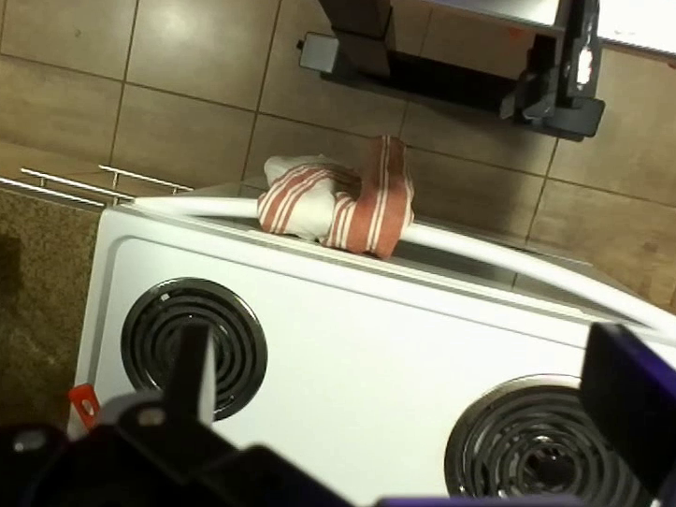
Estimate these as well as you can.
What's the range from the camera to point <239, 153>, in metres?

1.684

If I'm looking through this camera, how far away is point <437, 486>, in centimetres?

83.7

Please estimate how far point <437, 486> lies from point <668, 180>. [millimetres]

1094

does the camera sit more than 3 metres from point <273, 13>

no

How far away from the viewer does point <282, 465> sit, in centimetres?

9.4

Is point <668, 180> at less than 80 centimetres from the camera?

no

